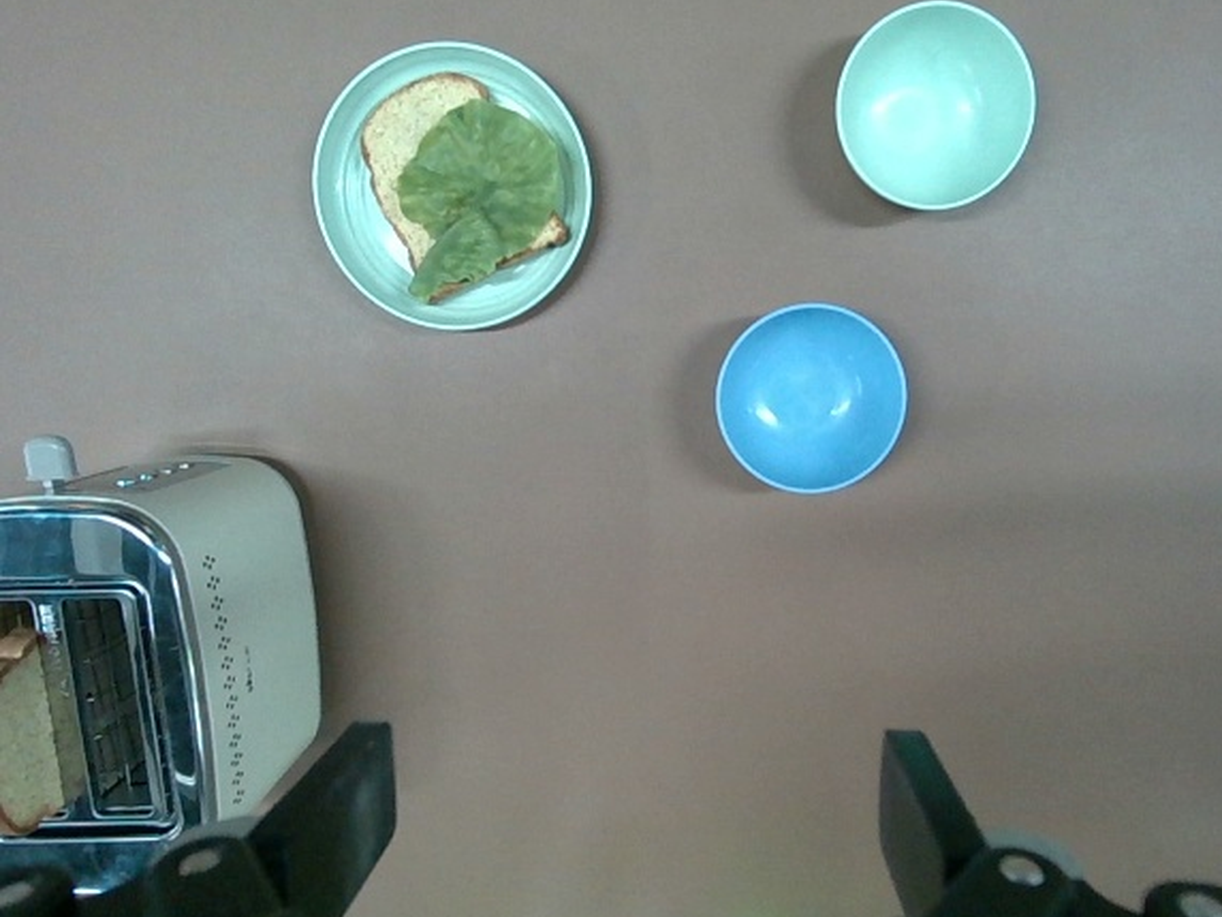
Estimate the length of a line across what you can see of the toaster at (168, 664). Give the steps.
Real span ~ 17.7 cm
Endpoints: (48, 664), (317, 664)
Span in the image = 317 - 48 = 269 px
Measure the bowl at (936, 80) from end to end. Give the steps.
Real span ~ 13.4 cm
Endpoints: (935, 1), (935, 208)
Span in the image = 208 - 1 = 207 px
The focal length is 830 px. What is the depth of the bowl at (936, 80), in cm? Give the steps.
Distance from the camera = focal length * real span / span in the image = 830 * 13.4 / 207 = 53.7 cm
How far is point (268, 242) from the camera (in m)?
0.62
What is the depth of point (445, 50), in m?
0.58
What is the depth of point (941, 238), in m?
0.62
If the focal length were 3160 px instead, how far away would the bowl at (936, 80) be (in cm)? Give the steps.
Distance from the camera = focal length * real span / span in the image = 3160 * 13.4 / 207 = 204.6 cm
